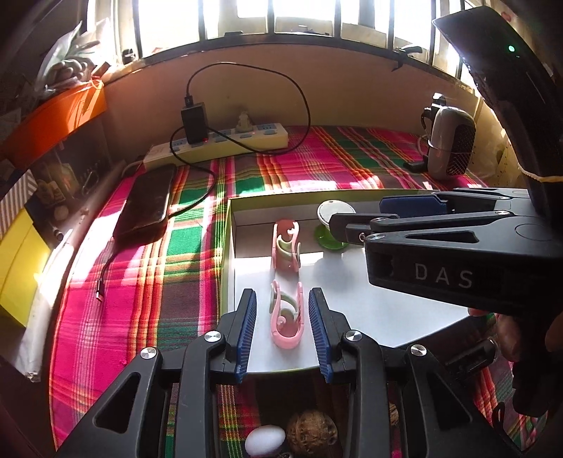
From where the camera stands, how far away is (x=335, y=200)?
189 mm

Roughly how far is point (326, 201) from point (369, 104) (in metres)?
0.390

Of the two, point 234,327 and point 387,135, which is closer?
point 234,327

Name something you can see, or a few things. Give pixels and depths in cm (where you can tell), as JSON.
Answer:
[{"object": "black charger", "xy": [195, 123], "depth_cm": 30.2}, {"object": "black phone", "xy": [147, 201], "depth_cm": 23.6}, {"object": "small grey heater", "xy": [450, 148], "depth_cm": 23.8}, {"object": "walnut", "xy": [311, 431]}]

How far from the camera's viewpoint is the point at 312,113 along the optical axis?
0.422m

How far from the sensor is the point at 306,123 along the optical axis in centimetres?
43.7

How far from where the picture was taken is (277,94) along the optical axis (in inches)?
14.97

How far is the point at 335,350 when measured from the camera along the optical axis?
7.2 cm

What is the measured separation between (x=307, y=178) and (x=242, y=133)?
16.2 centimetres

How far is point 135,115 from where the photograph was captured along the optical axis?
1.091 ft

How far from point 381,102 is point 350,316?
19.80 inches

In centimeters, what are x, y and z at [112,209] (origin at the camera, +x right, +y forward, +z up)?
(-25.1, 24.9, 4.4)

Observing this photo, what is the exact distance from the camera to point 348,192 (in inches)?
7.82

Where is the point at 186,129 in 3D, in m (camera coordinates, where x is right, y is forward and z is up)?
(-0.158, 0.304, 0.183)

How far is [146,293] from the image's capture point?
164mm

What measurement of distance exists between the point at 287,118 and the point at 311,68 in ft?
0.418

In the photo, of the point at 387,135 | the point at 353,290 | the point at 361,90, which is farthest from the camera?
the point at 387,135

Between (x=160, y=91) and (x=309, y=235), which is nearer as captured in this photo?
(x=309, y=235)
